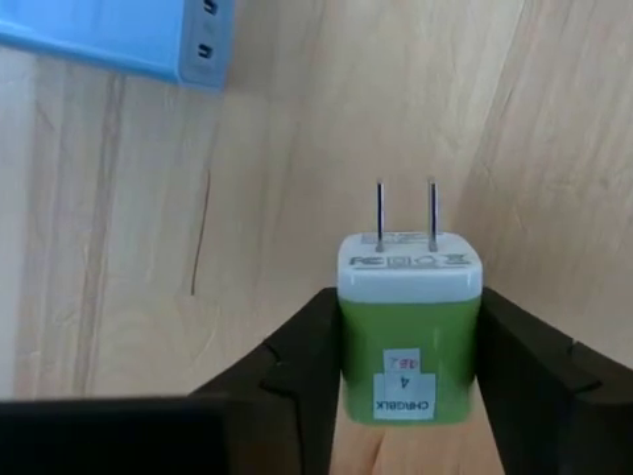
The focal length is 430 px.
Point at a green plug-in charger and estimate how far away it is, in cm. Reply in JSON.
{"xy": [408, 272], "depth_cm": 8.6}
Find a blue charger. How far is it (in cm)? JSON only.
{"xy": [156, 38], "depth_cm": 8.3}
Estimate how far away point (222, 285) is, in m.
0.124
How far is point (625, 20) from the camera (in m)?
0.103
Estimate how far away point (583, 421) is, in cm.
5.7
